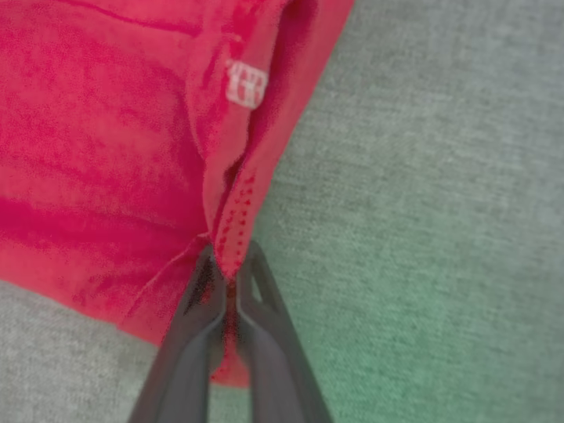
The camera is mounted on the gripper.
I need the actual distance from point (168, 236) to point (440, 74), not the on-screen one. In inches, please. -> 3.0 inches
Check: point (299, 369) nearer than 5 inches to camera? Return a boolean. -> true
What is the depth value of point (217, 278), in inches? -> 3.3 inches
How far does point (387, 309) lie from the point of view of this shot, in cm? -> 10.2 centimetres
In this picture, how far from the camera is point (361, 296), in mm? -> 102 millimetres
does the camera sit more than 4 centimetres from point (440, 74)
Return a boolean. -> true
